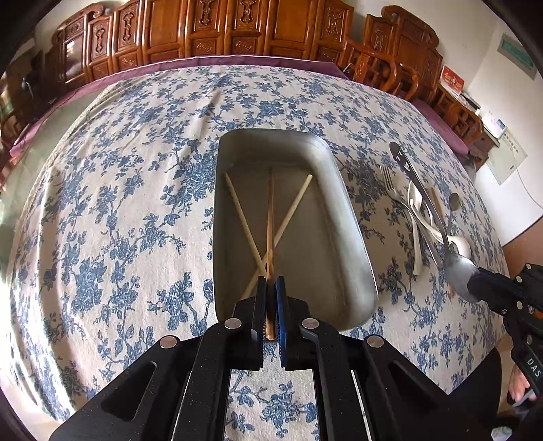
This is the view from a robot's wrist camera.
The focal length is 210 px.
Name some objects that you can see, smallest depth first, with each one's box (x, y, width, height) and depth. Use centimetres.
- gray metal tray: [213, 129, 164, 201], 21.2 cm
- silver fork: [379, 165, 64, 110], 27.6 cm

